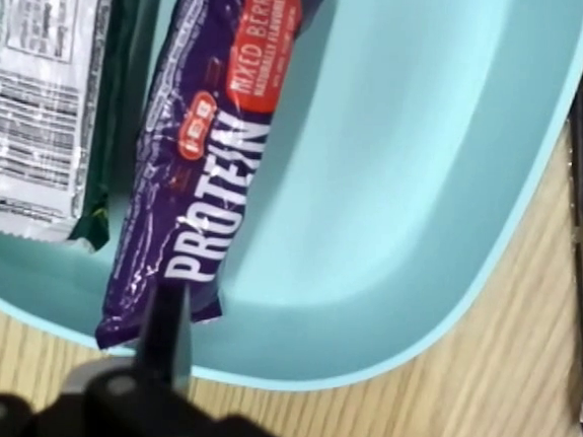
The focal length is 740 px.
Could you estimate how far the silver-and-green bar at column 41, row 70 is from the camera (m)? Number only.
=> 0.197
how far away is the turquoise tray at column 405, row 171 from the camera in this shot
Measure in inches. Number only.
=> 9.5
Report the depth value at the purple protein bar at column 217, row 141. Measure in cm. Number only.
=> 19.9
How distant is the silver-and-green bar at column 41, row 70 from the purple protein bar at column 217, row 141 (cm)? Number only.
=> 5.2
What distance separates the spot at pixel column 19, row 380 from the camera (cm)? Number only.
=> 27.4
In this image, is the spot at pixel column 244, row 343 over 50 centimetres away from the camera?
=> No.
